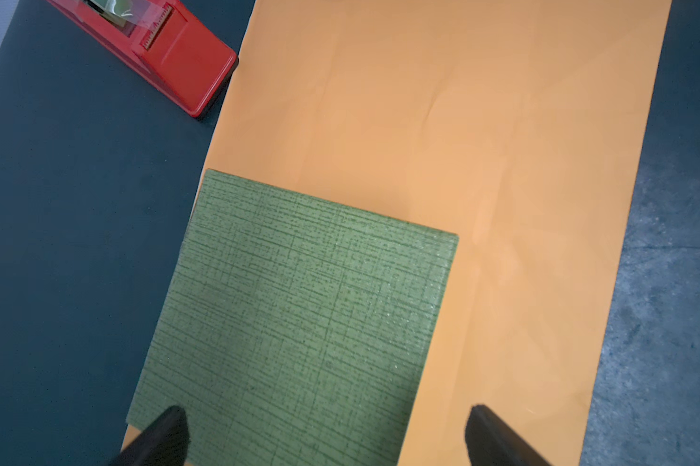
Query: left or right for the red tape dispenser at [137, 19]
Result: left
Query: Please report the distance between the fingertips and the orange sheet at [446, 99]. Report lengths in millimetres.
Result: 199 mm
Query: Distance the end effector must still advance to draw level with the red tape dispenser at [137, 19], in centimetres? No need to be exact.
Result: 20 cm
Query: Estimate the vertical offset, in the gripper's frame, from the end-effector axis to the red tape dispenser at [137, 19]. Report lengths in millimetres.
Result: up 124 mm
